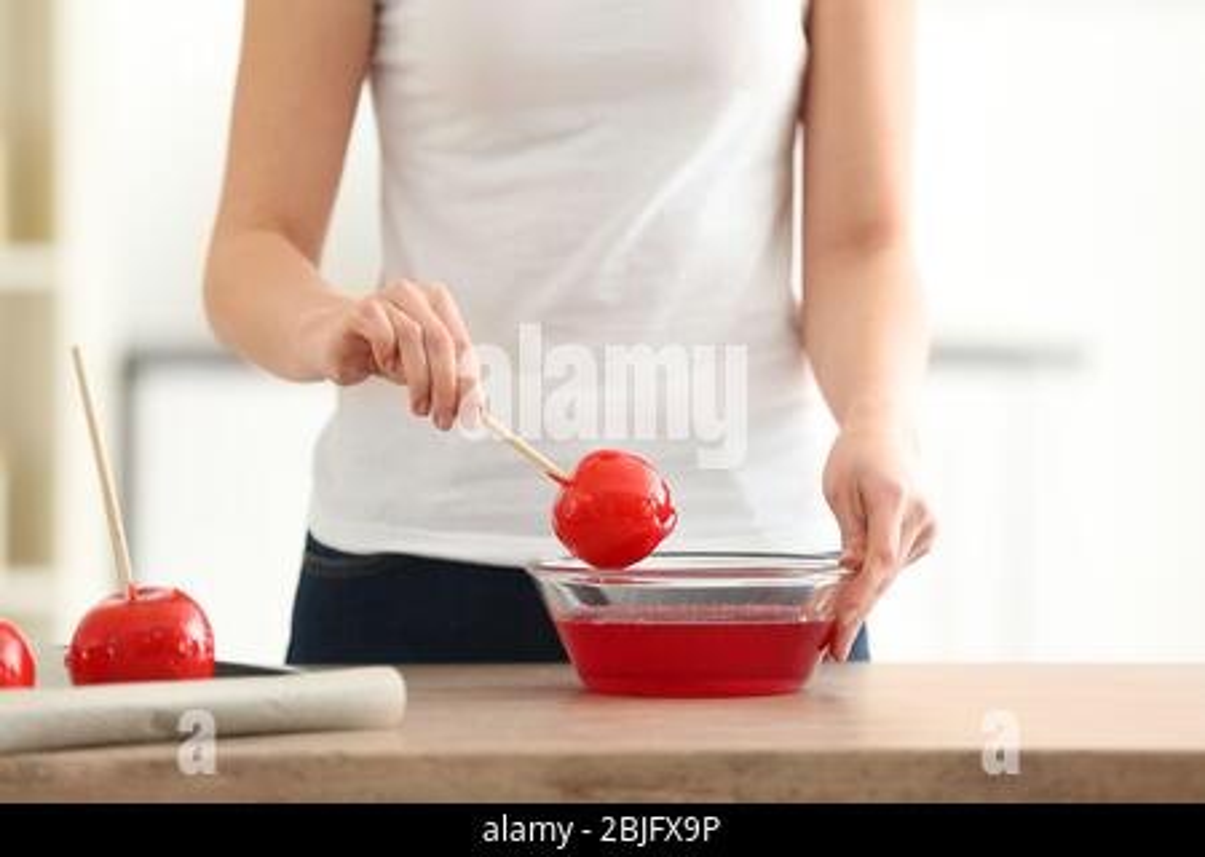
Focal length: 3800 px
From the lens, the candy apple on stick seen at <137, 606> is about 1.990 metres away.
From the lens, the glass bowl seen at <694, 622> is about 2.027 metres away.
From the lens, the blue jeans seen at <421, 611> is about 2.292 metres away.
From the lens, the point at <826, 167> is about 2.371 metres away.
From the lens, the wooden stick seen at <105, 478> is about 2.016 metres away.
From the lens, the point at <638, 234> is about 2.320 metres away.
